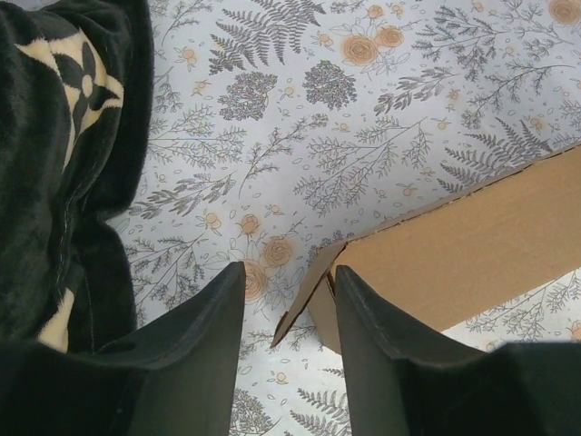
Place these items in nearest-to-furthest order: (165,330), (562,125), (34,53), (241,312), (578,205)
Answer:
(165,330), (241,312), (578,205), (34,53), (562,125)

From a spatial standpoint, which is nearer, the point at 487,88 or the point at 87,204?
the point at 87,204

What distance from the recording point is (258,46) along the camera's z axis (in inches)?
17.49

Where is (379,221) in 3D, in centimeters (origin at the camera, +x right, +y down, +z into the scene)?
(8.9, 0.3, 39.3)

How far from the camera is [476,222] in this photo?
0.205m

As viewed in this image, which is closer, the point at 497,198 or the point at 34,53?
the point at 497,198

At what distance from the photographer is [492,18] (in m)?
0.462

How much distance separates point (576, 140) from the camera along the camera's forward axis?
1.385 ft

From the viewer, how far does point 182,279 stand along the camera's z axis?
14.70 inches

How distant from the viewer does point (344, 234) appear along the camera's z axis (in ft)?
1.274

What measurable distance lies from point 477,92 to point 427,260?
0.320 meters

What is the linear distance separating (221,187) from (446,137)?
0.245 m

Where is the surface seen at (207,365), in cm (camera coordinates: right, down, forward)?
(-1.8, 3.1, 8.3)

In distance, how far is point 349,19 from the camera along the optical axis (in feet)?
1.500

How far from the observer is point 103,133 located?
0.381m

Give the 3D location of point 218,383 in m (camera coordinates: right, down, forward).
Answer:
(-0.018, 0.041, 0.095)

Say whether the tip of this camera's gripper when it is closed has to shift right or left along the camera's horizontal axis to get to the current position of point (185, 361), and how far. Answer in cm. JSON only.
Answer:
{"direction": "left", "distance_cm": 1.9}

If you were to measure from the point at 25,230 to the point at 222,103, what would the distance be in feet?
0.733

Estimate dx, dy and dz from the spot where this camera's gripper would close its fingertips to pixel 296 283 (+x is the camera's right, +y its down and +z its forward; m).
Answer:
(0.005, 0.043, 0.226)

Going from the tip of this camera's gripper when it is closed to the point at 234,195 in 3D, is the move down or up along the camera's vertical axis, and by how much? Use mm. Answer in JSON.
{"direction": "up", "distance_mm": 43}

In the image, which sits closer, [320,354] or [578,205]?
[578,205]

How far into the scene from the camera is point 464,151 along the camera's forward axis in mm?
415

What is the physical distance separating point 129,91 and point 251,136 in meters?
0.133

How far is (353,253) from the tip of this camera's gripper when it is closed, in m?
0.058

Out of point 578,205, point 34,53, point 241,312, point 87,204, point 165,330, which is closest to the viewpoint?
point 165,330

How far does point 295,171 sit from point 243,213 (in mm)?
69

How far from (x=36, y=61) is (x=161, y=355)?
1.125ft
